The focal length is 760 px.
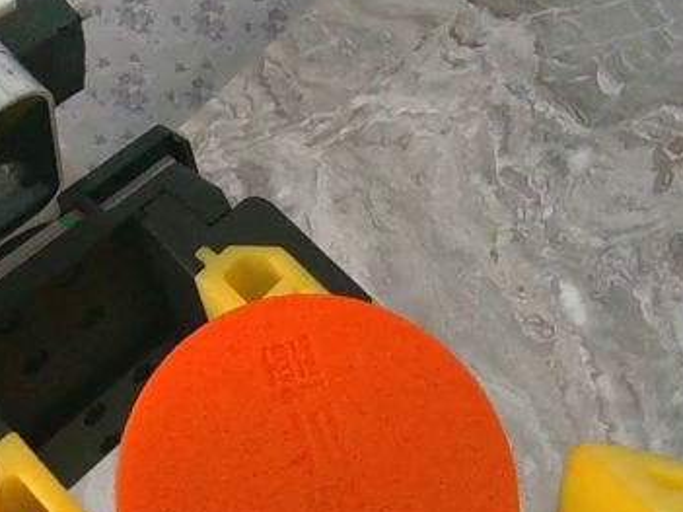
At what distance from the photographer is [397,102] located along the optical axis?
0.645 meters

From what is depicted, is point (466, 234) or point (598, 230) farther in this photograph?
point (466, 234)

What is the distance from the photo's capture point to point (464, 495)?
0.094 m

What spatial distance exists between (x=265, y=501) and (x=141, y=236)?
0.311ft

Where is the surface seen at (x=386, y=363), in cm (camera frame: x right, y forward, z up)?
(0.6, 10.2, -1.4)

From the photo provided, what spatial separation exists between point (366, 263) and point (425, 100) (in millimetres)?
159

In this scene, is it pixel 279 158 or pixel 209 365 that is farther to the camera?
pixel 279 158

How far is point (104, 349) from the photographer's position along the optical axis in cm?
18.2

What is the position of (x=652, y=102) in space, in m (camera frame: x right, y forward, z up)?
(0.214, 0.537, 0.107)

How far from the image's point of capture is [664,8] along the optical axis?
1.897ft

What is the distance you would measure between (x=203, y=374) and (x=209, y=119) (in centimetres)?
67.6

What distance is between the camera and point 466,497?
9.4 cm

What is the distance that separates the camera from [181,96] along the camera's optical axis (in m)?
0.821

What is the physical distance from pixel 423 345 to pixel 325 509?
0.99 inches

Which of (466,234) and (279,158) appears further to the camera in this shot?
(279,158)

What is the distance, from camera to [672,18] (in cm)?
57.0

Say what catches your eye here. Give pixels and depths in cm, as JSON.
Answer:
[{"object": "cap", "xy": [318, 477], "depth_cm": 9.3}]

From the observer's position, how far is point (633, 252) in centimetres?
48.4
